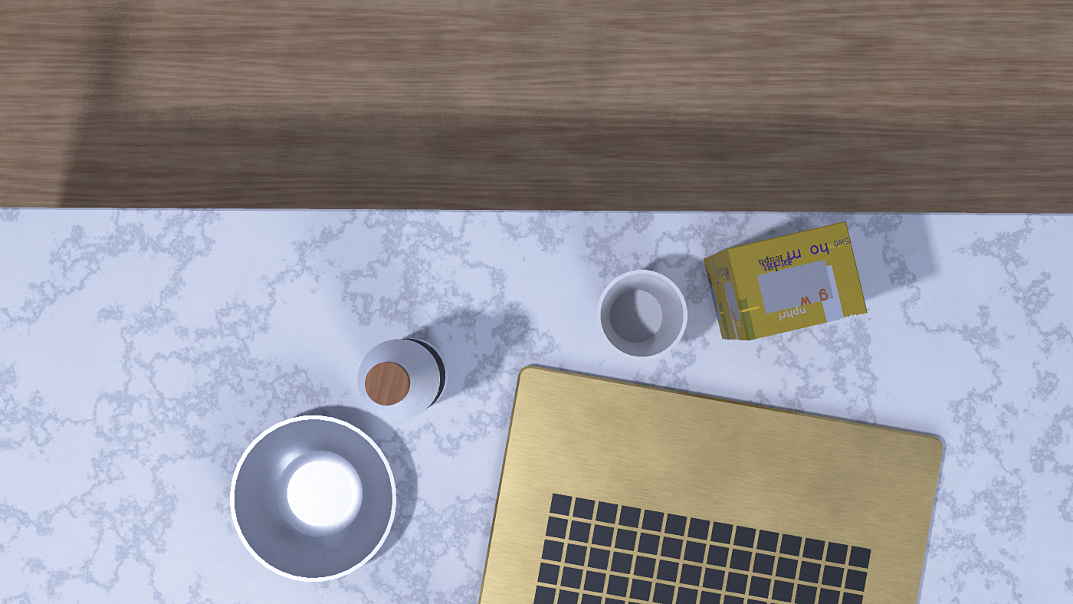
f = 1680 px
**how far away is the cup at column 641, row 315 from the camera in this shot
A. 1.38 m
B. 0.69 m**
A.

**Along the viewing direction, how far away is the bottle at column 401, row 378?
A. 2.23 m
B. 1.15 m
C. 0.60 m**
B.

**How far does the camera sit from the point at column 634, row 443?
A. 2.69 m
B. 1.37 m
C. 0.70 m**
B.

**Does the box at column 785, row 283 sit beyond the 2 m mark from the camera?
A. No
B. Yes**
A.

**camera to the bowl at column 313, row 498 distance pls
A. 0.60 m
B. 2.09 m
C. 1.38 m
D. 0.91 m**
C.

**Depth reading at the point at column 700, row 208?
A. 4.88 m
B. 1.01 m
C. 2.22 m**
C.

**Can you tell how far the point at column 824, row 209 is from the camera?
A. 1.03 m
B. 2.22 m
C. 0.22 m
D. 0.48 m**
B.

